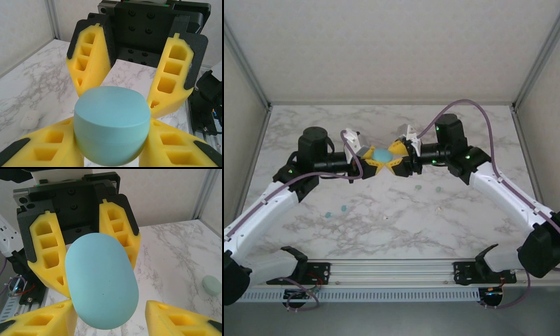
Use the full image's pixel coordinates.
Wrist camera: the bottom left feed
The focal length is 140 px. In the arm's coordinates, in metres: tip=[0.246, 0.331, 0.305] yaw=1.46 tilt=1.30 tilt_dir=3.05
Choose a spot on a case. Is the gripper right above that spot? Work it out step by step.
Case: pixel (100, 280)
Where the gripper would land: (111, 305)
Offset right in the picture ≈ -0.005 m
Offset up in the picture ≈ 0.001 m
Picture right, in the arm's axes = (cos(yaw), sin(yaw)) = (cos(1.46), sin(1.46)) = (0.111, 0.994)
Picture up, in the arm's axes = (-sin(yaw), cos(yaw)) = (-0.994, 0.111)
Move = offset right × picture right + offset up × picture up = -0.005 × (0.111, 0.994) + 0.001 × (-0.994, 0.111) = (-0.002, -0.005) m
Target = tip + move = (0.246, 0.331) + (-0.002, -0.005) = (0.244, 0.326) m
Distance to move = √((-0.002)² + (-0.005)²) = 0.005 m
Lined up (within 0.02 m)? 0.005 < 0.02, so yes
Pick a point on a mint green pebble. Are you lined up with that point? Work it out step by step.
Mint green pebble: pixel (212, 284)
Where the gripper would land: (111, 305)
Offset right in the picture ≈ 0.279 m
Offset up in the picture ≈ 0.193 m
Picture right, in the arm's axes = (cos(yaw), sin(yaw)) = (cos(1.46), sin(1.46)) = (0.111, 0.994)
Picture up, in the arm's axes = (-sin(yaw), cos(yaw)) = (-0.994, 0.111)
Move = offset right × picture right + offset up × picture up = 0.279 × (0.111, 0.994) + 0.193 × (-0.994, 0.111) = (-0.161, 0.299) m
Target = tip + move = (0.246, 0.331) + (-0.161, 0.299) = (0.085, 0.630) m
Distance to move = √((-0.161)² + 0.299²) = 0.340 m
Lined up (within 0.02 m)? 0.340 ≥ 0.02, so no
